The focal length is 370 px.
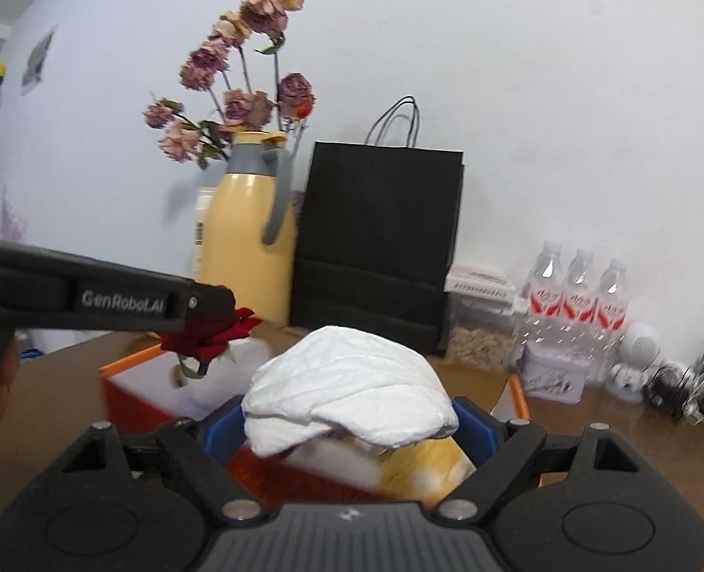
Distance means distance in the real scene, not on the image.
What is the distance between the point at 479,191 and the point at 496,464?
0.610m

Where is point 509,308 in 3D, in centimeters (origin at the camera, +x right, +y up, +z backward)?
(21.6, -2.9, -47.2)

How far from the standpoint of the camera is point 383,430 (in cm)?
10.0

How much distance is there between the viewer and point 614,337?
50.0 cm

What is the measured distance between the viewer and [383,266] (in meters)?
0.568

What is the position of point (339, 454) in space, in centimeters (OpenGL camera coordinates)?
(-0.8, -10.8, -21.9)

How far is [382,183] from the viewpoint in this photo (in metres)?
0.559

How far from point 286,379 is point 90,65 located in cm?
157.4

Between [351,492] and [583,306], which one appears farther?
[583,306]

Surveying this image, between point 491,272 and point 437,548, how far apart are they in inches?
23.97

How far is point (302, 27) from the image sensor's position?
26.52 inches

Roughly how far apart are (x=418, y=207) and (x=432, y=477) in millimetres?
412

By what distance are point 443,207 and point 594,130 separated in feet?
1.144

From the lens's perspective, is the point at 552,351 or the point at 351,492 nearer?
the point at 351,492

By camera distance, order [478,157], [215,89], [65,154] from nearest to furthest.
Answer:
[478,157]
[215,89]
[65,154]

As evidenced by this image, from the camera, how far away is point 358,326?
586mm

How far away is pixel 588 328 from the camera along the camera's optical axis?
20.38 inches

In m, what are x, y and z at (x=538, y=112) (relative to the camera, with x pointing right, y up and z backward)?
(0.332, 0.319, -0.550)

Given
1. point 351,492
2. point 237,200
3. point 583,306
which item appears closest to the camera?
point 351,492

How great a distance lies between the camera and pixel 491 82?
1.872ft

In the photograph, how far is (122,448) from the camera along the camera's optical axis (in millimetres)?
69

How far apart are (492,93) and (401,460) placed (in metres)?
0.630

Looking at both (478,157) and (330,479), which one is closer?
(330,479)
